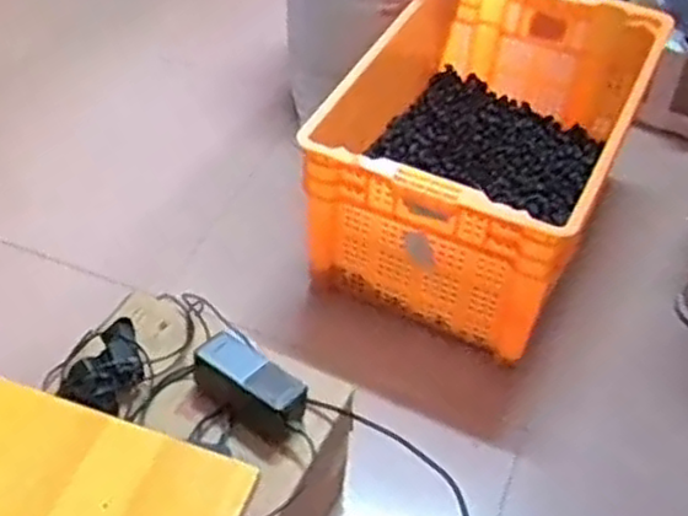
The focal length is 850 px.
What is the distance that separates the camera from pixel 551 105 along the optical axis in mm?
1559

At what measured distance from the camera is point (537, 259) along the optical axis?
43.50 inches

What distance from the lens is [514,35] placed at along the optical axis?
59.74 inches

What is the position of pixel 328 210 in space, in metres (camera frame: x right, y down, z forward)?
(-0.023, -0.068, 1.248)

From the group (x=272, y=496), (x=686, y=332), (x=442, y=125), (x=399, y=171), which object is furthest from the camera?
(x=442, y=125)

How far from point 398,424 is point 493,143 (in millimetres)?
580

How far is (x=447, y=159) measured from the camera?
1510 millimetres

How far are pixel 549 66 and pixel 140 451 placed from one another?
3.747 ft

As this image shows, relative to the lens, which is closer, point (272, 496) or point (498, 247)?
point (272, 496)

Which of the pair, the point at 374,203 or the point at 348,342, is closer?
the point at 374,203

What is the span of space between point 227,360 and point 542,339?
24.24 inches

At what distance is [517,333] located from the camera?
4.026 feet

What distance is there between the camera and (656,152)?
1.653 m

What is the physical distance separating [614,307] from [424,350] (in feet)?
0.984

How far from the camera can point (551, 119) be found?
1562 mm

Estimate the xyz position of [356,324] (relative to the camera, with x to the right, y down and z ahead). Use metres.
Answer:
(0.020, 0.110, 1.394)

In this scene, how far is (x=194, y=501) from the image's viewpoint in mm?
579

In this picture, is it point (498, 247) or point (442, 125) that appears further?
point (442, 125)

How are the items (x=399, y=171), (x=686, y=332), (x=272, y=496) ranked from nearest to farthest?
(x=272, y=496), (x=399, y=171), (x=686, y=332)

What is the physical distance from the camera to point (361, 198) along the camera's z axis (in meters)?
1.198

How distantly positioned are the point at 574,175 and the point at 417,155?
0.900ft

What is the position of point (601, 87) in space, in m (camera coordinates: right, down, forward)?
(0.440, -0.291, 1.498)

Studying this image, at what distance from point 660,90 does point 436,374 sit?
0.699 m
